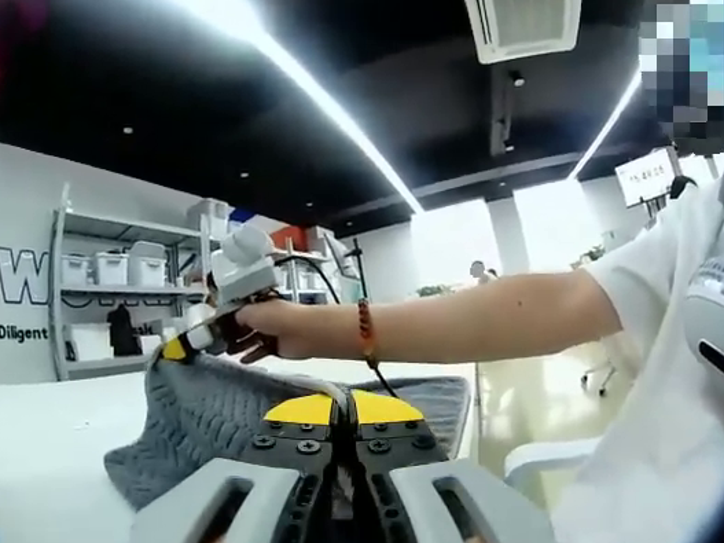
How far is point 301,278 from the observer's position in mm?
4205

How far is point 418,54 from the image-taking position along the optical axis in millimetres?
1975

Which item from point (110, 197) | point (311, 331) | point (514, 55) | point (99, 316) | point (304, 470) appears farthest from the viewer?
point (110, 197)

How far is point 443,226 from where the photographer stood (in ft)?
18.24

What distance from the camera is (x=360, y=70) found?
2.14 meters

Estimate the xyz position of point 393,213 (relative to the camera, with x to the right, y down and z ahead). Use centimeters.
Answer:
(62.1, -111.5, 556.5)

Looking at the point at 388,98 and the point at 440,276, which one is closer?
the point at 388,98

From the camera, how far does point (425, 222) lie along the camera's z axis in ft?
18.60

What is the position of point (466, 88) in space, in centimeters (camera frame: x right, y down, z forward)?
(113.9, -189.4, 248.0)

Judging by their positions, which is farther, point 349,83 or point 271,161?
point 271,161

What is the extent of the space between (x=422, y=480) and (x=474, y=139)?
4277mm

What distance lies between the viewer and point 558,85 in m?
2.21

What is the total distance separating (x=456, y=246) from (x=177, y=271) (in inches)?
185.98

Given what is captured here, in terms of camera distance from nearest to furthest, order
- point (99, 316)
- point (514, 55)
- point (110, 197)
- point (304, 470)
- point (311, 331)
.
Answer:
1. point (304, 470)
2. point (311, 331)
3. point (514, 55)
4. point (99, 316)
5. point (110, 197)

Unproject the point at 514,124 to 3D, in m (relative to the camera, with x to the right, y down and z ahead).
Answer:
(2.065, -1.909, 3.118)

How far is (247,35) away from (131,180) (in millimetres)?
2167

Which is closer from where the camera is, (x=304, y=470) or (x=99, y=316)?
(x=304, y=470)

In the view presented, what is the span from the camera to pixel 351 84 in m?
2.30

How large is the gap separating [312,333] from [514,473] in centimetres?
36.9

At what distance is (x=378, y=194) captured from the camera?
15.780 feet

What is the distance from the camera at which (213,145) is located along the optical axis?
8.207ft

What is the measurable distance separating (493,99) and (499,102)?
105 millimetres

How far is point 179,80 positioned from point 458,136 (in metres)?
3.31
